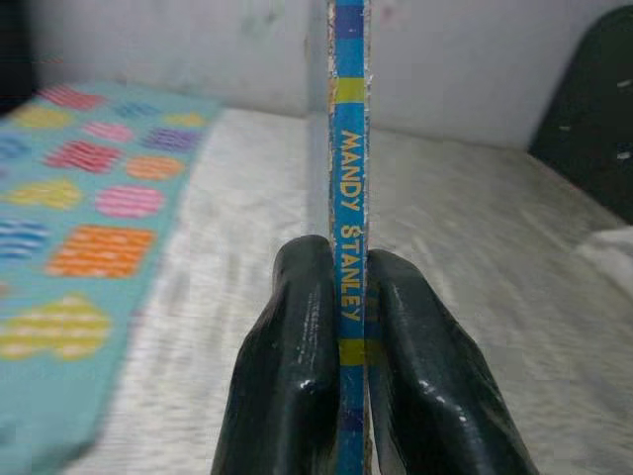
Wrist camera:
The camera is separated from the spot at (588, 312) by 78.1 centimetres.
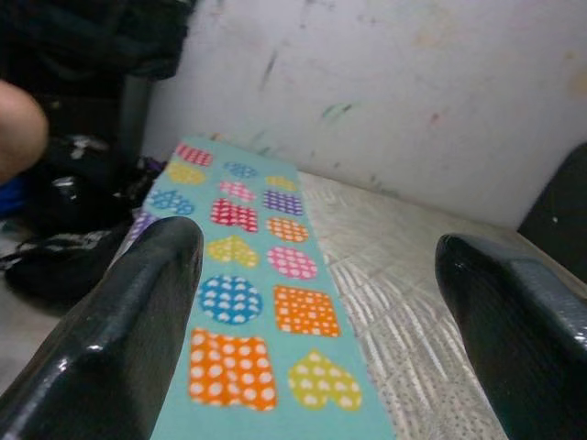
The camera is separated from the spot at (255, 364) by 59.7 centimetres.
